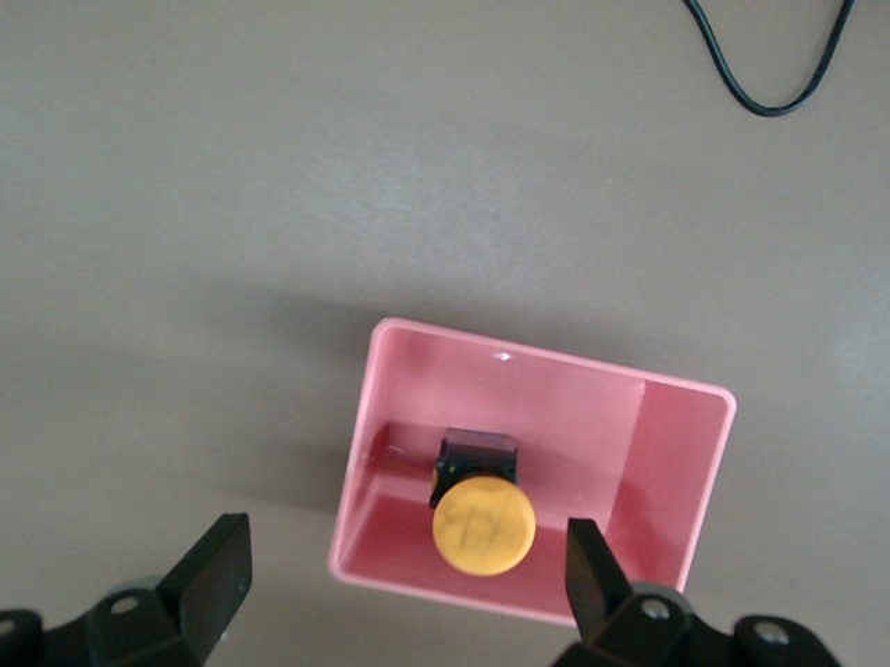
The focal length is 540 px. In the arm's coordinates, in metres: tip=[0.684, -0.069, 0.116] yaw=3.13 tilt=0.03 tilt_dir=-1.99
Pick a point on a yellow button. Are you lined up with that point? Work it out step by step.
Yellow button: pixel (481, 528)
Spot straight below the gripper: (423, 431)
Error right in the image ≈ 0.024 m
Error up in the image ≈ -0.016 m
Image right, in the arm's axes = (cos(yaw), sin(yaw)) = (cos(3.13), sin(3.13)) = (-1.000, 0.012)
Image up, in the arm's axes = (-sin(yaw), cos(yaw)) = (-0.012, -1.000)
Move = error right × image right + error up × image up = 0.024 × (-1.000, 0.012) + (-0.016) × (-0.012, -1.000) = (-0.024, 0.016) m
Target = tip + move = (0.684, -0.069) + (-0.024, 0.016) = (0.660, -0.053) m
Length of the move = √((-0.024)² + 0.016²) = 0.029 m
Lined up (within 0.02 m)? 0.029 ≥ 0.02, so no
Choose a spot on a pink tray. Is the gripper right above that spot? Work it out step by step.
Pink tray: pixel (666, 473)
Spot straight below the gripper: (423, 431)
Error right in the image ≈ 0.111 m
Error up in the image ≈ -0.012 m
Image right, in the arm's axes = (cos(yaw), sin(yaw)) = (cos(3.13), sin(3.13)) = (-1.000, 0.012)
Image up, in the arm's axes = (-sin(yaw), cos(yaw)) = (-0.012, -1.000)
Move = error right × image right + error up × image up = 0.111 × (-1.000, 0.012) + (-0.012) × (-0.012, -1.000) = (-0.111, 0.013) m
Target = tip + move = (0.684, -0.069) + (-0.111, 0.013) = (0.573, -0.056) m
Length of the move = √((-0.111)² + 0.013²) = 0.112 m
Lined up (within 0.02 m)? 0.112 ≥ 0.02, so no
